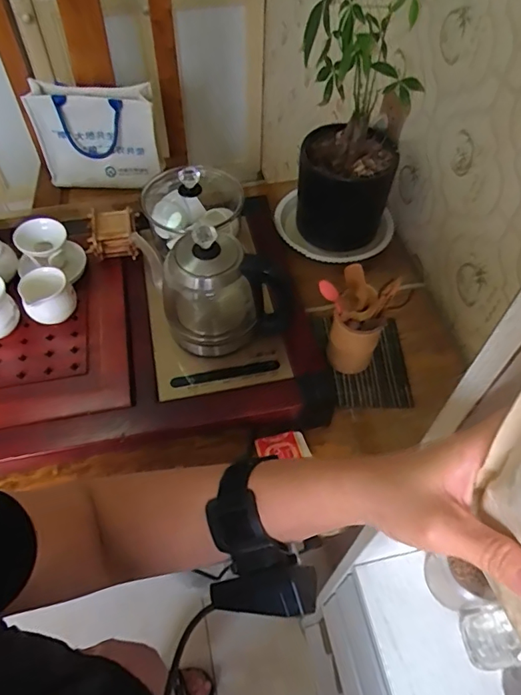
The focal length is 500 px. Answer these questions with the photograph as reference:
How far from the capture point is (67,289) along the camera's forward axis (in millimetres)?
723

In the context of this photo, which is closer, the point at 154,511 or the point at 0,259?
the point at 154,511

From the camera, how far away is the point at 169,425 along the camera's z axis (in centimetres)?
69.2

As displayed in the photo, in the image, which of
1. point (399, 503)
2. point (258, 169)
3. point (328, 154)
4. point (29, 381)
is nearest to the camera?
point (399, 503)

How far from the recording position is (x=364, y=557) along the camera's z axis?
2.162 ft

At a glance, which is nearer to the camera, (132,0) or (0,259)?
(0,259)

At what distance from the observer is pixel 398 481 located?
284mm

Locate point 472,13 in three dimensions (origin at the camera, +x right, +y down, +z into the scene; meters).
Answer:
(0.306, -0.482, 0.719)

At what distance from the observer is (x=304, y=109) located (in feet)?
5.461

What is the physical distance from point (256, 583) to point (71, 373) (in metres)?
0.488

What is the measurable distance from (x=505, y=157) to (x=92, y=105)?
1.058 m

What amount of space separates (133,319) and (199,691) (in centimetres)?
92.7

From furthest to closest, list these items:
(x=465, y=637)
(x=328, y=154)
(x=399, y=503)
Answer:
(x=328, y=154)
(x=465, y=637)
(x=399, y=503)

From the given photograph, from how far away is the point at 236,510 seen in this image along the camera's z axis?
323 millimetres

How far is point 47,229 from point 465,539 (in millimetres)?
752

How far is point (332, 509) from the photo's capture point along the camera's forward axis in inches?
12.11

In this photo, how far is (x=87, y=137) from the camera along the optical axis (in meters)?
1.389

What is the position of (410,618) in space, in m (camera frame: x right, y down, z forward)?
(0.186, 0.336, 0.617)

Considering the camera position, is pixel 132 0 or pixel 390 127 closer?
pixel 390 127

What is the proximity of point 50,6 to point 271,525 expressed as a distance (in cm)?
178.1

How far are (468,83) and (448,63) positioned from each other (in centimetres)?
6.4

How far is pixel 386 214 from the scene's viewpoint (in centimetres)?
99.2

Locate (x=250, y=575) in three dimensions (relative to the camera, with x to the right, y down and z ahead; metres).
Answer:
(-0.007, 0.152, 0.332)
